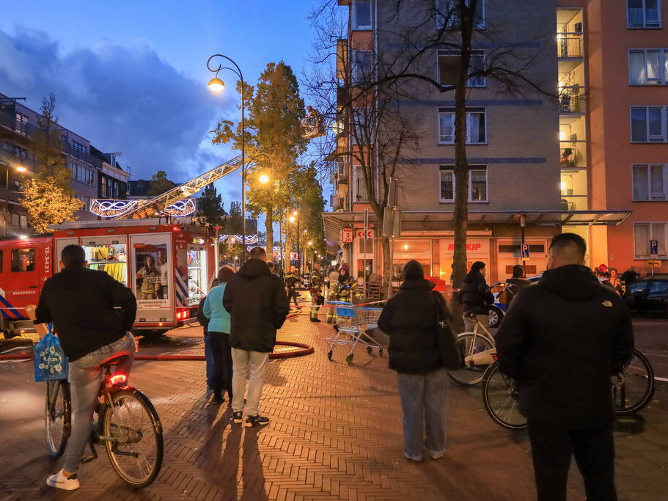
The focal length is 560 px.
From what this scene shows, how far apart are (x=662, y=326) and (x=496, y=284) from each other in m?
6.31

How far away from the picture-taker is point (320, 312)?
22636 millimetres

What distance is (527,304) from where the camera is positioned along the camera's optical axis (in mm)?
3130

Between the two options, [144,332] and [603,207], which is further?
[603,207]

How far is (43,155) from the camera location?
3516 centimetres

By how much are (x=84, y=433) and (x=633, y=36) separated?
32596mm

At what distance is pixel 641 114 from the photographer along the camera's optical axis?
28.8 m

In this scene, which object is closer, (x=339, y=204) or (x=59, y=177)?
(x=59, y=177)

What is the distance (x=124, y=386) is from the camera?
15.1ft

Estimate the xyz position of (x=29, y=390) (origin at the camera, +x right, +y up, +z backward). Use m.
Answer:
(-4.66, -2.14, -8.48)

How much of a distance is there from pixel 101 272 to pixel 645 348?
1192cm

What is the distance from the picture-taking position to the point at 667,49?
28736 millimetres

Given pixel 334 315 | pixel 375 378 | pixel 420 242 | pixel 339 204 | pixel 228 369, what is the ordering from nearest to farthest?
pixel 228 369 → pixel 375 378 → pixel 334 315 → pixel 420 242 → pixel 339 204

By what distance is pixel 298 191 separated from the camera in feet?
102

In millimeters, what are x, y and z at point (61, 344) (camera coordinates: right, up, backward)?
(-2158, -743, -4389)

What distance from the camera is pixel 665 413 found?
6.82 m

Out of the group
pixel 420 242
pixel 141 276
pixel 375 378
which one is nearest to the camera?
pixel 375 378

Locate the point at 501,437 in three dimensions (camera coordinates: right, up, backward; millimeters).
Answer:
(1764, -1965, -5885)

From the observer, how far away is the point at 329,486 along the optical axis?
4574 mm

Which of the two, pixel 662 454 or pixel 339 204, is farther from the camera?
pixel 339 204

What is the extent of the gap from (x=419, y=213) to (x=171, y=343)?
15.0m

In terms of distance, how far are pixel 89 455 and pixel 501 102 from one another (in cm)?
2678

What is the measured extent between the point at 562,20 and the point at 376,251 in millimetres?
17647
